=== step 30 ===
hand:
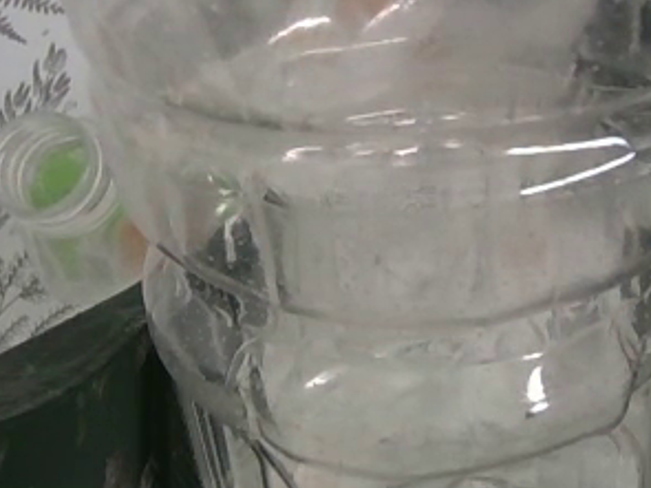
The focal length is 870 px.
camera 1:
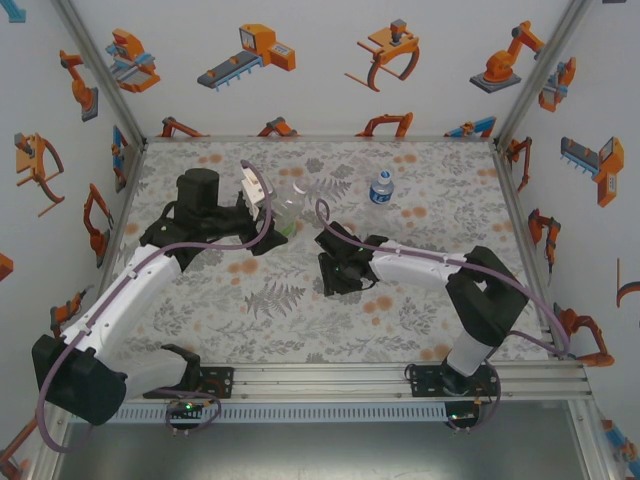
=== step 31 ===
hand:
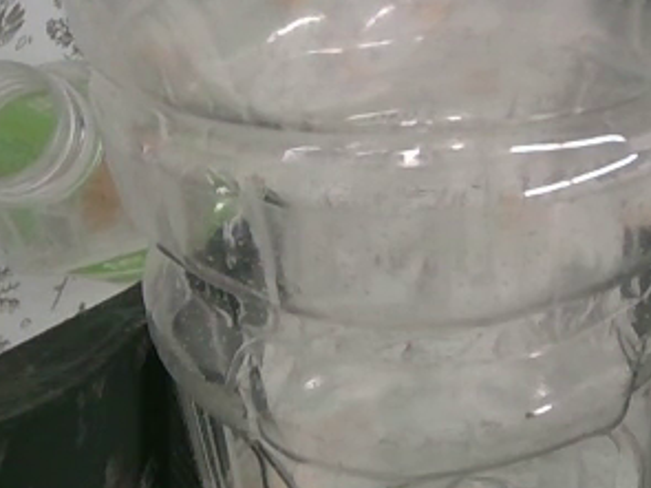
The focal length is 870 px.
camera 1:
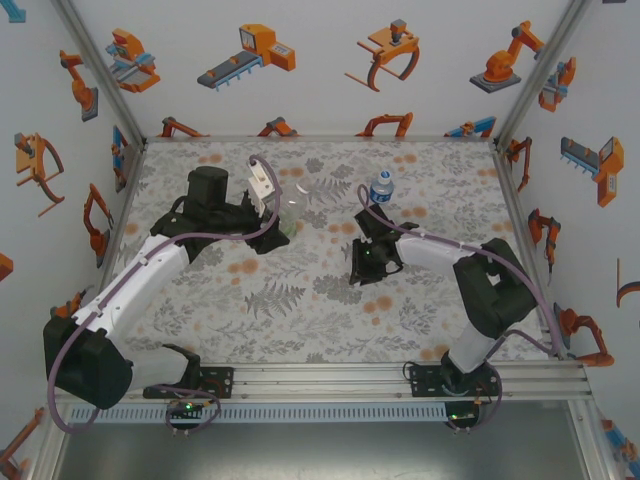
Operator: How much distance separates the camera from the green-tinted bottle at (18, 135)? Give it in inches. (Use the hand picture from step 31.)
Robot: 8.1 inches
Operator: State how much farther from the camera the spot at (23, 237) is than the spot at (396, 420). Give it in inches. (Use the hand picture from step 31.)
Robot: 5.9 inches
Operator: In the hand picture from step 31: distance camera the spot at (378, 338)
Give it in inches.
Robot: 3.1 inches
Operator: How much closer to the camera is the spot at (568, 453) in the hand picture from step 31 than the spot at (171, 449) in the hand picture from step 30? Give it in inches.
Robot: 1.1 inches
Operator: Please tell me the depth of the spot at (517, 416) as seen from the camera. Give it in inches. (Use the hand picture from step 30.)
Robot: 3.1 inches
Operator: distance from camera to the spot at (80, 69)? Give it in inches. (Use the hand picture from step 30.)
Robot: 16.0 inches
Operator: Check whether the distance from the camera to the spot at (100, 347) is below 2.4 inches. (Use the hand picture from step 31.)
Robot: no
